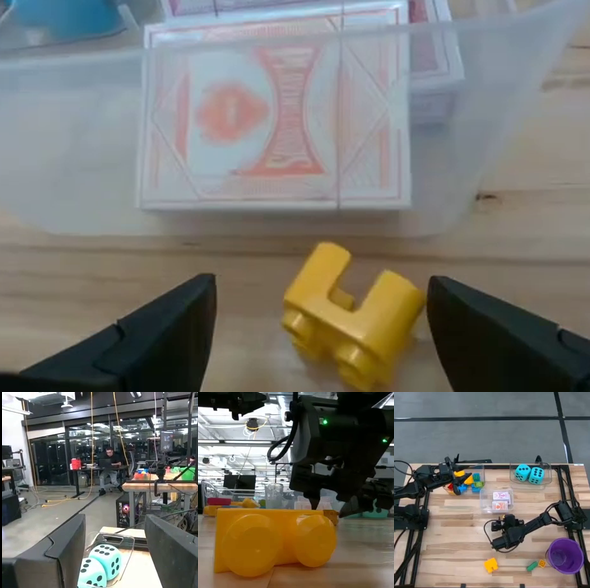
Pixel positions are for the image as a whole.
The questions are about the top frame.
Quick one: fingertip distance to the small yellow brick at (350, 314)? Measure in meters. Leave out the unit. 0.013
